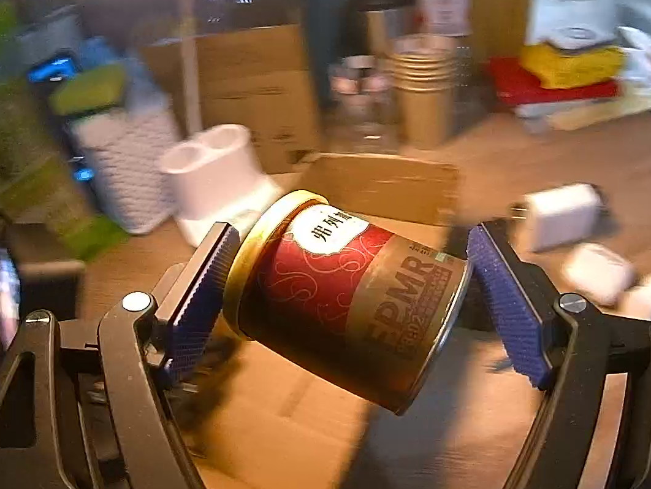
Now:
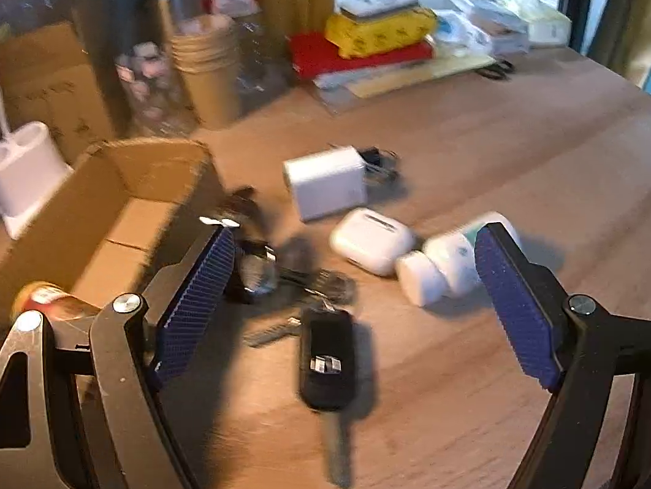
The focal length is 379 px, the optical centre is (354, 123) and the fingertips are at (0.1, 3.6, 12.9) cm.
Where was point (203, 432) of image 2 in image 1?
[436, 454]
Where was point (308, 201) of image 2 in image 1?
[544, 233]
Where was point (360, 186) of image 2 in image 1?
[591, 221]
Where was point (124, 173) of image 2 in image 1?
[338, 185]
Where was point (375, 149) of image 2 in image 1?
[592, 185]
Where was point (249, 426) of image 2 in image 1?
[483, 447]
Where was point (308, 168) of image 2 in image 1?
[551, 201]
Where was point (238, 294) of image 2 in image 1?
[480, 321]
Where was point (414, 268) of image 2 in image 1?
[646, 301]
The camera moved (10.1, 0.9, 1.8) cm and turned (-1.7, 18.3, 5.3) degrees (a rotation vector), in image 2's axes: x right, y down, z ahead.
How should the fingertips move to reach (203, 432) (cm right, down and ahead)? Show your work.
In image 1: (436, 454)
Lens distortion: too large to triangulate
Depth ≈ 15.1 cm
Right of the camera ≈ -8.7 cm
Down from the camera ≈ 17.8 cm
Offset = (right, down, depth) − fingertips = (-8.7, 17.8, 15.1) − (0.1, 3.6, 12.9) = (-8.8, 14.2, 2.2) cm
Between the fingers? no
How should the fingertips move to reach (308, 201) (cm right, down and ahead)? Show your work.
In image 1: (544, 233)
Lens distortion: too large to triangulate
Depth ≈ 28.6 cm
Right of the camera = (x − centre x) × depth / focal length = (308 − 354) × 28.6 / 379 = -3.5 cm
Down from the camera = (y − centre y) × depth / focal length = (201 − 123) × 28.6 / 379 = 5.9 cm
Offset = (right, down, depth) − fingertips = (-3.5, 5.9, 28.6) − (0.1, 3.6, 12.9) = (-3.6, 2.3, 15.7) cm
Between the fingers? no
